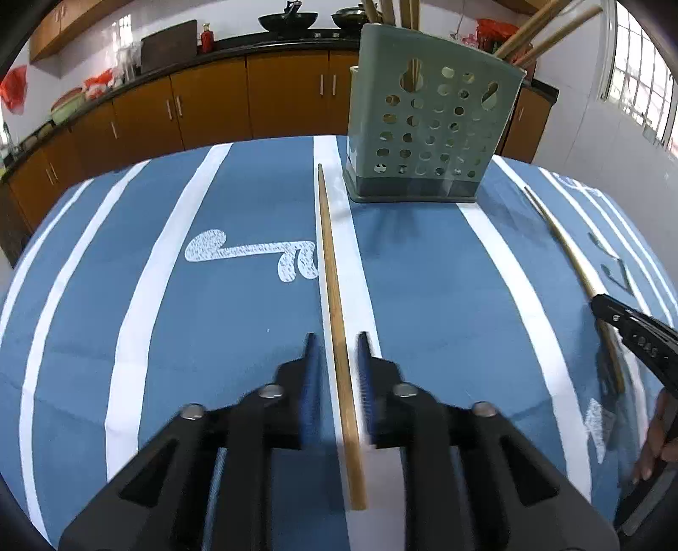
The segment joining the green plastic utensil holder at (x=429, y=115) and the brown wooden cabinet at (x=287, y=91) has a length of 1154 millimeters.
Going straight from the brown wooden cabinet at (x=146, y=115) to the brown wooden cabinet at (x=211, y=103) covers 369 millimeters.
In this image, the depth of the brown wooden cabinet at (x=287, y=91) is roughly 986 millimeters.
